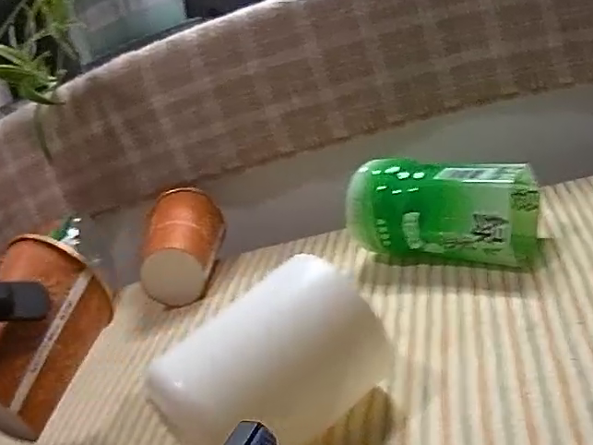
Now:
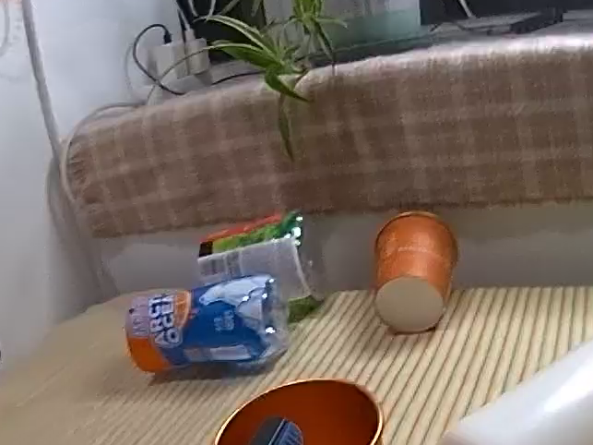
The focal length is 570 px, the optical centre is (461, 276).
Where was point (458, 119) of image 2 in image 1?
[201, 91]
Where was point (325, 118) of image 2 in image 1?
[89, 120]
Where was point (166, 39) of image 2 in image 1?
out of view
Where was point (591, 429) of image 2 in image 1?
[275, 347]
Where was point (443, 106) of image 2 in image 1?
[186, 82]
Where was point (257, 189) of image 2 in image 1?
[47, 203]
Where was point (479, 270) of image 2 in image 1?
[248, 235]
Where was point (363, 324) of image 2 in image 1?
[144, 308]
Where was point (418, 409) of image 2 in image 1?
hidden
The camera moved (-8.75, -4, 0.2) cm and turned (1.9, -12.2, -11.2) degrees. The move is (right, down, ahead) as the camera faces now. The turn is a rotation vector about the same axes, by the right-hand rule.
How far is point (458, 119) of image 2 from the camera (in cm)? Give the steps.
Same point in image 1: (201, 91)
Lens distortion: too large to triangulate
Depth ≈ 45.9 cm
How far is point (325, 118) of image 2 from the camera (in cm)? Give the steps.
Same point in image 1: (89, 120)
Lens distortion: too large to triangulate
Depth ≈ 48.3 cm
